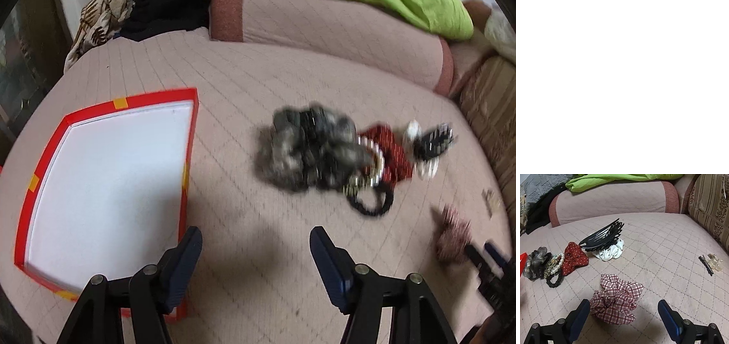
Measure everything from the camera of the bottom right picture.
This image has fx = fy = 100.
Q1. Checking: how far is the white scrunchie at pixel (611, 253) from my camera right now in cm? No need to be exact. Answer in JSON.
A1. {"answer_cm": 23}

Q2. Depth estimate for the red dotted scrunchie at pixel (575, 259), please. (in cm) No need to be exact. Answer in JSON.
A2. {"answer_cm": 22}

Q3. Which of point (614, 190) or the checked scrunchie at pixel (616, 299) is the shorter distance from the camera? Answer in JSON.
A3. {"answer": "checked scrunchie at pixel (616, 299)"}

Q4. If you stretched a string from the red dotted scrunchie at pixel (575, 259) straight to the checked scrunchie at pixel (616, 299), how long would it be in cm? No need to be exact. Answer in JSON.
A4. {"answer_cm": 15}

Q5. Estimate the camera's range to point (655, 210). (in cm) No need to be exact. Answer in JSON.
A5. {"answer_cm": 50}

Q6. Give me the depth of point (700, 245). (in cm) No need to be exact. Answer in JSON.
A6. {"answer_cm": 26}

Q7. Estimate depth: point (675, 271). (in cm) No need to be exact. Answer in JSON.
A7. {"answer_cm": 20}

Q8. What's the camera's distance to point (642, 277) in cm? No need to be exact. Answer in JSON.
A8. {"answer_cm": 19}

